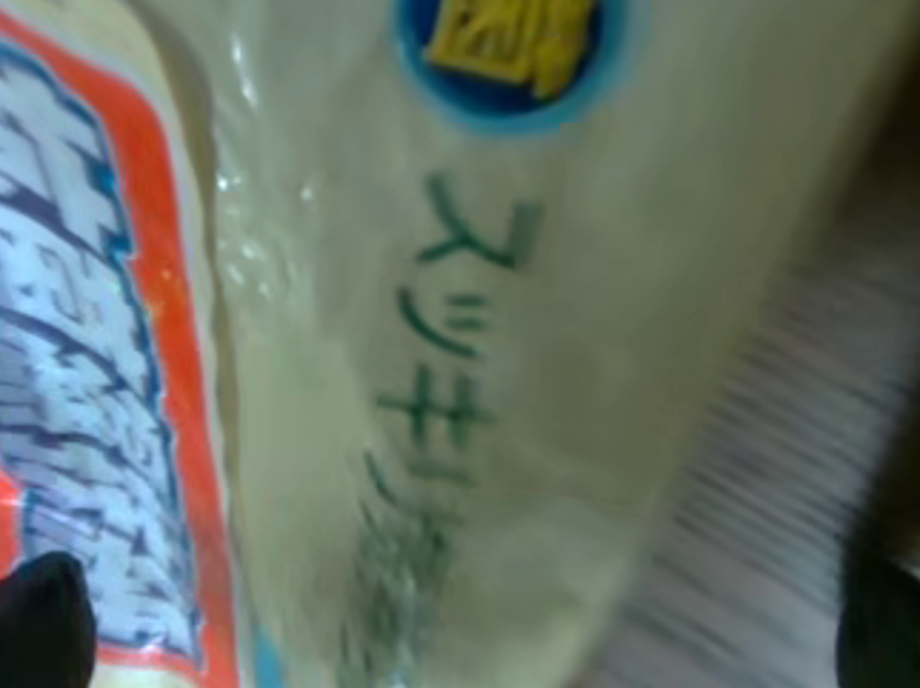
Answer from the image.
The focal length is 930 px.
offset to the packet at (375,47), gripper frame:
Left by 9 mm / up by 51 mm / forward by 29 mm.
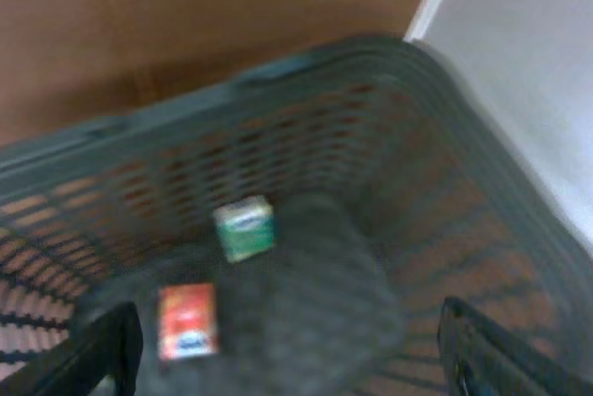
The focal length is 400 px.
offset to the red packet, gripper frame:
Left by 114 mm / down by 251 mm / forward by 244 mm.
